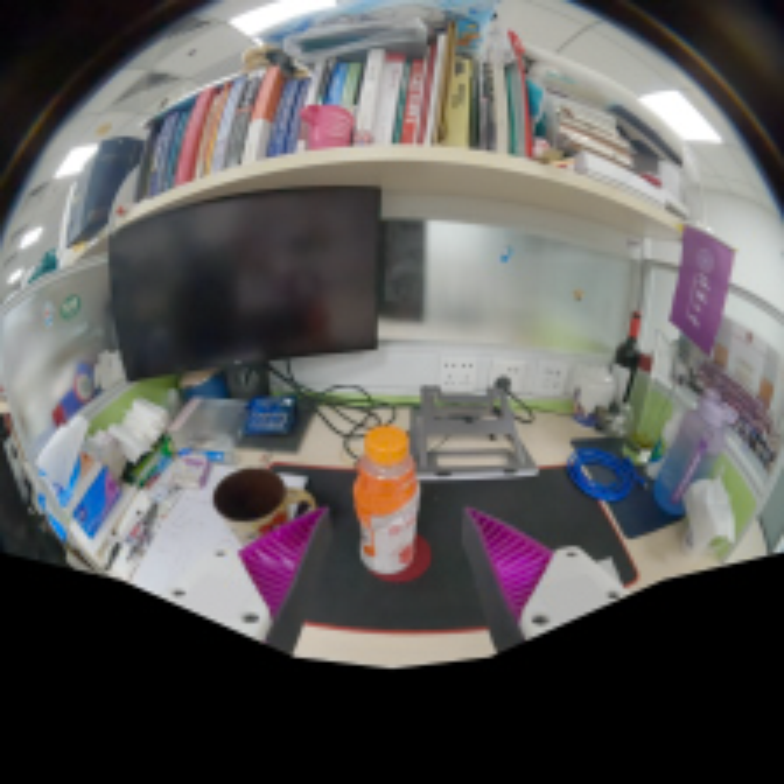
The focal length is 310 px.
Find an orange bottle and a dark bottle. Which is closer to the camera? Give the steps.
Orange bottle: at (386, 502), depth: about 25.6 cm
Dark bottle: at (635, 365), depth: about 55.0 cm
Comparison: 25.6 < 55.0
Answer: orange bottle
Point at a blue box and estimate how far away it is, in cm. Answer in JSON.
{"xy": [271, 418], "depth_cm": 57.7}
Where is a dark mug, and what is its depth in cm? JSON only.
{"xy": [257, 498], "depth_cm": 35.1}
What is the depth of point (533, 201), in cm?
45.4
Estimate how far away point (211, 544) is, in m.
0.329
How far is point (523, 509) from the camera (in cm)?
42.2
